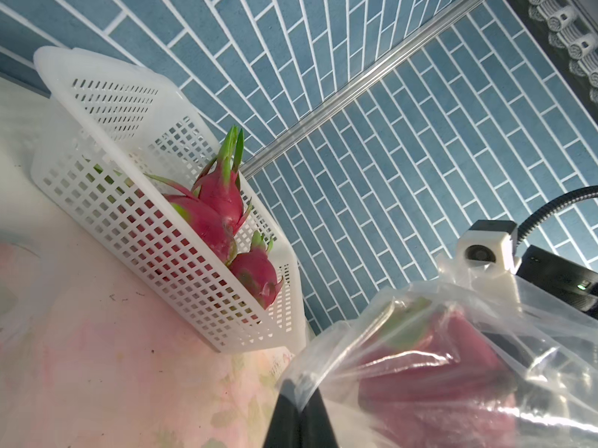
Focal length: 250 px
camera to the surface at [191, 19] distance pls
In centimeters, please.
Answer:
roughly 35.0 centimeters
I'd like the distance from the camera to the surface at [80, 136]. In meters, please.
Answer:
roughly 0.194 meters
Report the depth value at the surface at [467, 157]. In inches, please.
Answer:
roughly 25.6 inches
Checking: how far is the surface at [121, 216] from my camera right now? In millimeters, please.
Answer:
roughly 226 millimeters
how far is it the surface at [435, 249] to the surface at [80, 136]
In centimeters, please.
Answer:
roughly 71.6 centimeters
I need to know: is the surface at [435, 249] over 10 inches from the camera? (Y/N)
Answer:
Y
